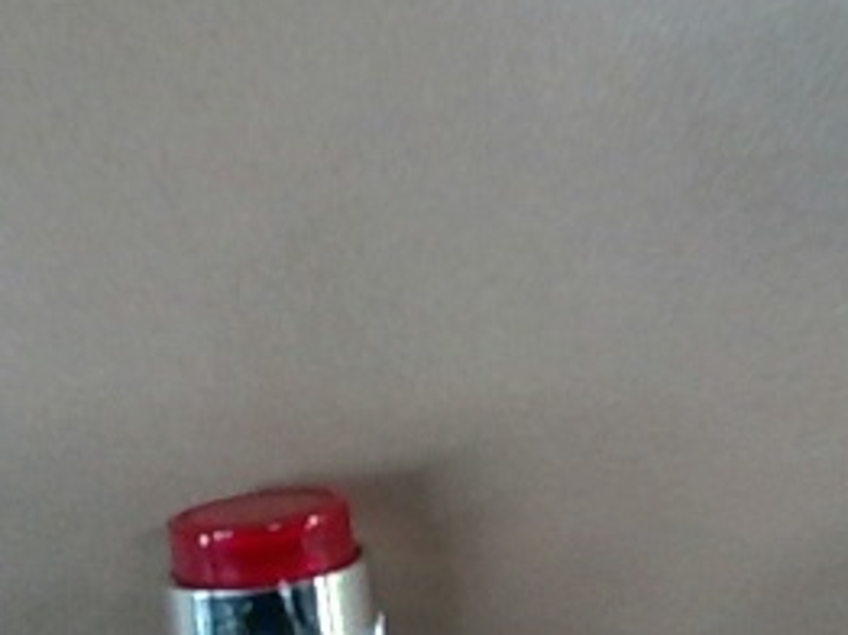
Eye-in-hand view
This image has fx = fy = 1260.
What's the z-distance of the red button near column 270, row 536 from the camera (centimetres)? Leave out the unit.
15.3

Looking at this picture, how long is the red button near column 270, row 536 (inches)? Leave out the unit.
0.9

